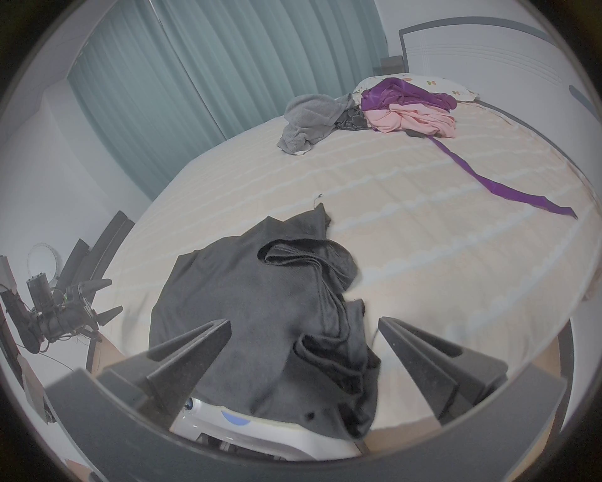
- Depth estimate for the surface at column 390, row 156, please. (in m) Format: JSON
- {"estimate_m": 0.26}
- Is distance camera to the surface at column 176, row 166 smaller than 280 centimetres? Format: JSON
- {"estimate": true}
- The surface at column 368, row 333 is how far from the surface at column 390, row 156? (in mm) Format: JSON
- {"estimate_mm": 300}
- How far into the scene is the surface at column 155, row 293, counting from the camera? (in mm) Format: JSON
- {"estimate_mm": 258}
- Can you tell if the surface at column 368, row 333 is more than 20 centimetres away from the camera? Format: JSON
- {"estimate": false}
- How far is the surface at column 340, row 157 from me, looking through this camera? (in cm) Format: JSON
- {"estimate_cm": 31}
